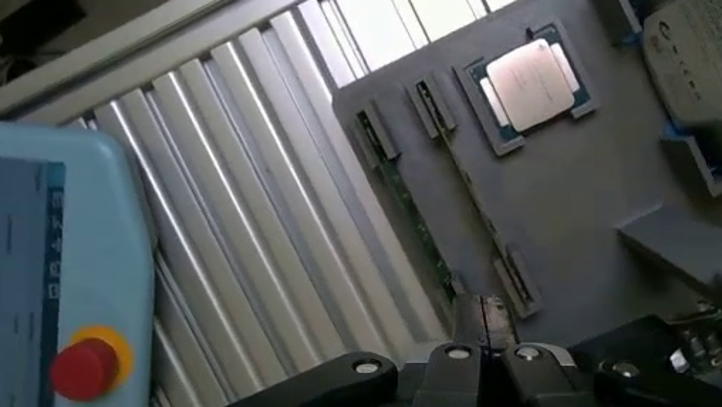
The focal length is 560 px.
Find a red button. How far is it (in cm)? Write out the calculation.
Position in the image: (85, 366)
Endpoints: (83, 340), (83, 400)
Size in pixels = 400 − 340 = 60 px
Real size ≈ 3.0 cm
Distance from the camera = focal length × real size / size in pixels = 560 × 3.0 / 60 = 28.0 cm
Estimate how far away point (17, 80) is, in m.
0.335
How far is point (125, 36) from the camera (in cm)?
32.9
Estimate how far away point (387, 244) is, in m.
0.333
